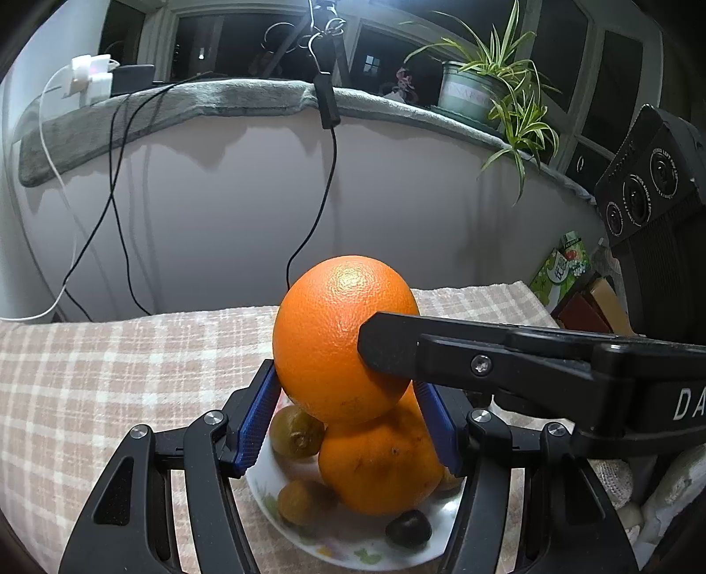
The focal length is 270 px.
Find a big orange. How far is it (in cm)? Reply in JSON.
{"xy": [322, 371], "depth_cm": 9.5}
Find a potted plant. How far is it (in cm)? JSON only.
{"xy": [481, 78], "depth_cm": 30.2}
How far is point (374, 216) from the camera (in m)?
0.394
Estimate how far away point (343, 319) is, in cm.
9.7
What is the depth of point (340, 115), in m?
0.267
